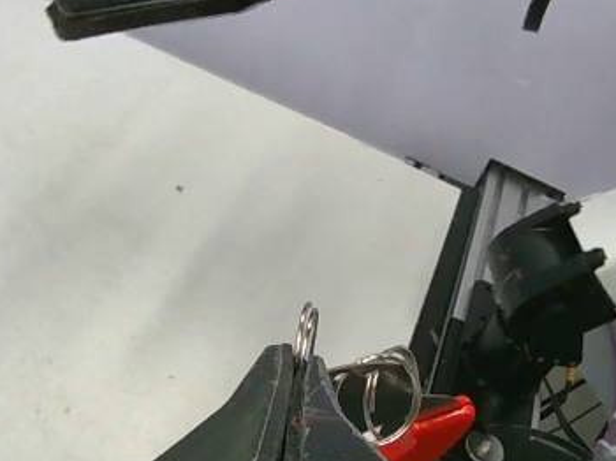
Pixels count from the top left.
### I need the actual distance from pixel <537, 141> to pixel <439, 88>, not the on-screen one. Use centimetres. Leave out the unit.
12

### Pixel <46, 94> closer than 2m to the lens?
Yes

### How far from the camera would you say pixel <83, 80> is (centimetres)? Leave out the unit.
69

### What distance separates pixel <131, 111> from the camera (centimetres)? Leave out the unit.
68

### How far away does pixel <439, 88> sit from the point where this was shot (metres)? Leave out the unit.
0.75

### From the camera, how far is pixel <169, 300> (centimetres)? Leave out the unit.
52

